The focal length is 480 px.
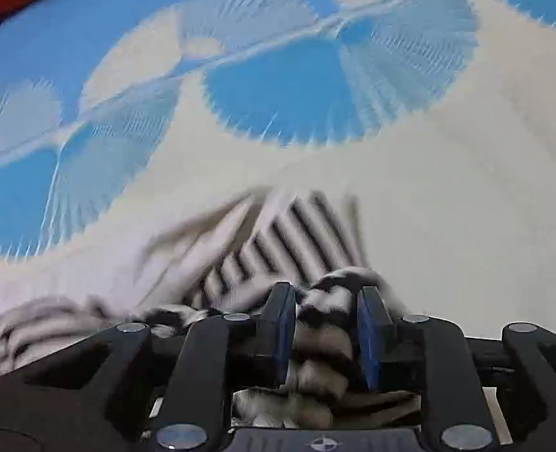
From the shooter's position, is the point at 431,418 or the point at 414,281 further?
the point at 414,281

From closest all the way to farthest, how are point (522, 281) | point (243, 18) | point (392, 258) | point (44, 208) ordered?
point (522, 281) < point (392, 258) < point (44, 208) < point (243, 18)

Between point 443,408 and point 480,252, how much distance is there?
0.739ft

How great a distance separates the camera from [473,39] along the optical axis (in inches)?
14.44

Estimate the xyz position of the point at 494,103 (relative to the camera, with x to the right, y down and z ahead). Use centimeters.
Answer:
(16.0, -8.9, 32.4)

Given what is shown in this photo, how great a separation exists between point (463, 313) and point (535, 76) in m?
0.205

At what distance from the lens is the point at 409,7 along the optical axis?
1.360 feet

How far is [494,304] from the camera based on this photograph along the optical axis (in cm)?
24.9

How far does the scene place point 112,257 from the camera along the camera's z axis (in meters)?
0.360

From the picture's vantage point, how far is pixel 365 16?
0.427 metres

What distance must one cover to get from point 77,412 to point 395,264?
241mm

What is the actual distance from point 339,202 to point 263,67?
0.177m

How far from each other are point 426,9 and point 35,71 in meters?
0.515

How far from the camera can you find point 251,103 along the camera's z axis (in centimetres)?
40.6

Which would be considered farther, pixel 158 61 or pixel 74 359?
pixel 158 61

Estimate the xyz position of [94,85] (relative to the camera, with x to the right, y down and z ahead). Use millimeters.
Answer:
(-213, -155, 511)

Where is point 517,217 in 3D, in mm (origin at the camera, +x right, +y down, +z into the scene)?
(146, -3, 272)

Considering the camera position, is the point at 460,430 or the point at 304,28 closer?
the point at 460,430

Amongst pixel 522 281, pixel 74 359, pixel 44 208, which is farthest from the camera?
pixel 44 208

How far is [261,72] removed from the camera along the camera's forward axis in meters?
0.425

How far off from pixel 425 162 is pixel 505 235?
77mm

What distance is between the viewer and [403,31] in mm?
398

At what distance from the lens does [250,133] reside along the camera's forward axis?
0.386m
